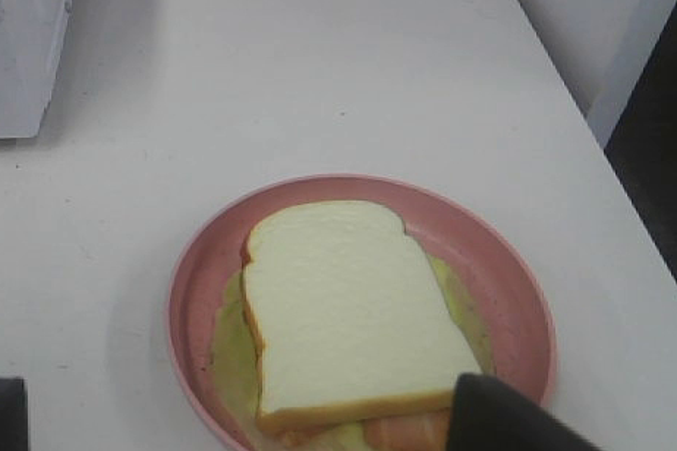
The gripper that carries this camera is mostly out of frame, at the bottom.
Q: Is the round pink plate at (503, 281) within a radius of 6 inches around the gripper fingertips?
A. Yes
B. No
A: B.
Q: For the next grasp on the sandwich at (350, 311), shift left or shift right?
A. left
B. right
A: B.
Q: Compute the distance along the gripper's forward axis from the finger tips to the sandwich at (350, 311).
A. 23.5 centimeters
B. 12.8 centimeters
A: A.
